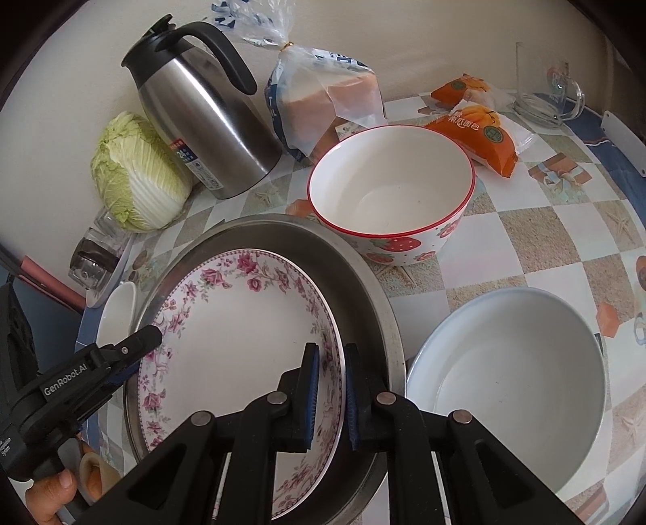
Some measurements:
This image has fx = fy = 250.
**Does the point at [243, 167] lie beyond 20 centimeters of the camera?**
Yes

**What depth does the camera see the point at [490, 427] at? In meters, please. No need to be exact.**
Approximately 0.11 meters

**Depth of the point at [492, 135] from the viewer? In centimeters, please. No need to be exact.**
Approximately 16 centimeters

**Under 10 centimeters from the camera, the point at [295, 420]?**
Yes

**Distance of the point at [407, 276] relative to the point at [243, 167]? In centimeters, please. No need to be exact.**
Approximately 25 centimeters

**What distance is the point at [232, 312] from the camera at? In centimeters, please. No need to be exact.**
Approximately 17 centimeters

